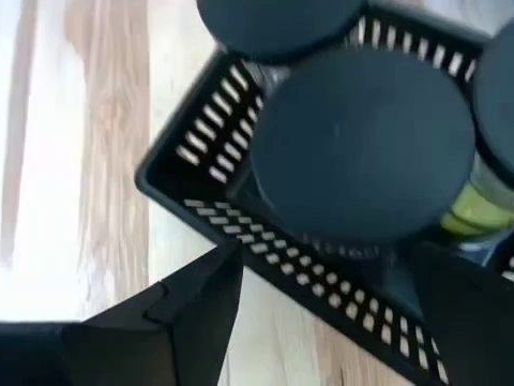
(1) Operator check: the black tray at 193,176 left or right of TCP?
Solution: left
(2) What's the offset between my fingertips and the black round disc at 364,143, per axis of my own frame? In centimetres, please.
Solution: right 0.4 cm; up 4.1 cm; back 2.5 cm
